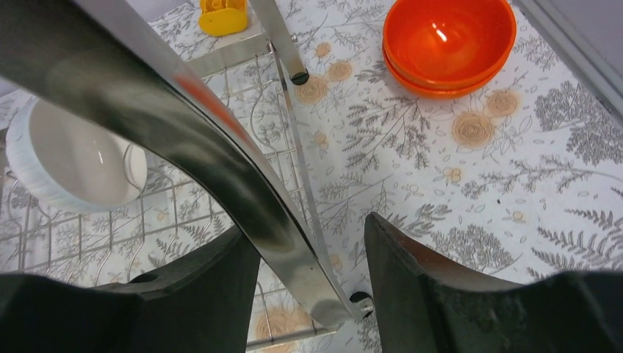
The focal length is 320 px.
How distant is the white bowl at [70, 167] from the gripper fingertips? approx. 11 in
